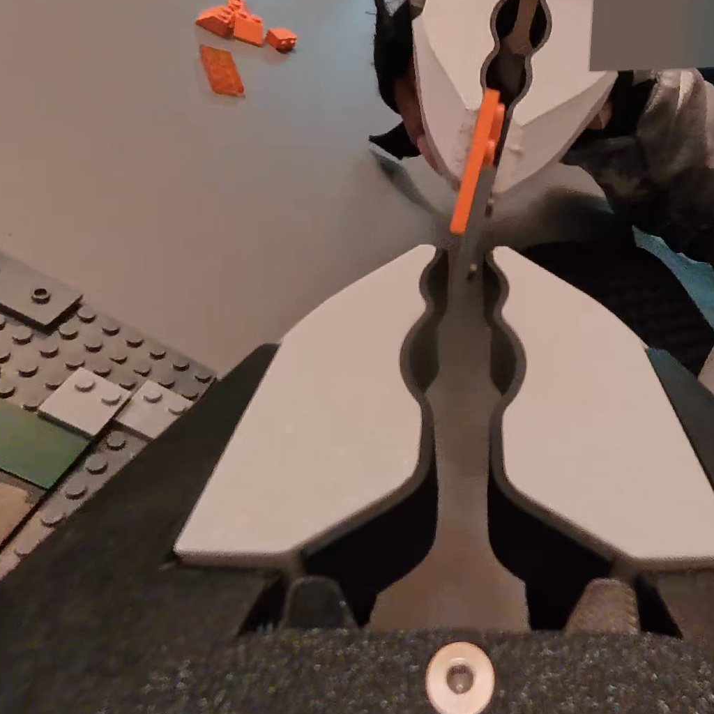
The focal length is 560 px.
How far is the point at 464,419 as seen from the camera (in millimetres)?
245

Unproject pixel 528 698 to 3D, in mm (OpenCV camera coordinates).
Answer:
(16, 29, 50)

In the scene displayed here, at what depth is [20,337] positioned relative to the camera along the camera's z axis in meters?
0.192

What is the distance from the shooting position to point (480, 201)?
0.140 meters

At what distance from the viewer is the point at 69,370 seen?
0.194 meters

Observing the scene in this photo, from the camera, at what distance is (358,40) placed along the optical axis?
1.330 feet

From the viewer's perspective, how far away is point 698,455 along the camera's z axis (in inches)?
2.74

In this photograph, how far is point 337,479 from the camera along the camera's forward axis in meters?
0.076

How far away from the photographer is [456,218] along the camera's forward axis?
5.21 inches

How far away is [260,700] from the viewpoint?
0.054 m
